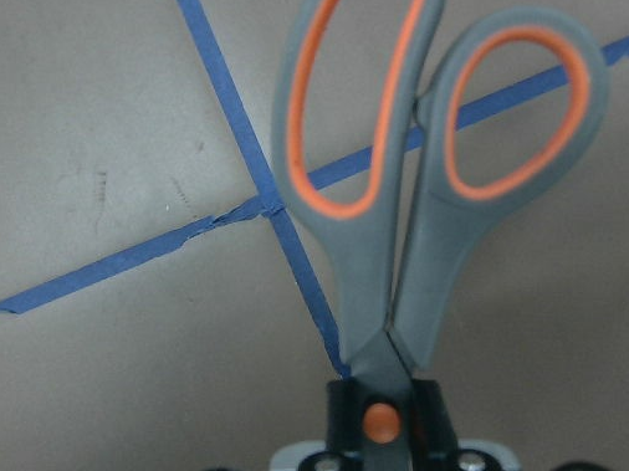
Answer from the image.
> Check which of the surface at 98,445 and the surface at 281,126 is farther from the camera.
surface at 98,445
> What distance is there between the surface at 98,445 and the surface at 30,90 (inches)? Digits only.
7.5
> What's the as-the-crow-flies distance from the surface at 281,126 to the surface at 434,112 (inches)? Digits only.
1.9
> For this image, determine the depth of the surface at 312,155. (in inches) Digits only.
11.4
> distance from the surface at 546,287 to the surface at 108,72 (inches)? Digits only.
9.8
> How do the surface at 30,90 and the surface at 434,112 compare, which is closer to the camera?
surface at 434,112
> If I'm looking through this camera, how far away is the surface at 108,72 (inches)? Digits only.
11.5
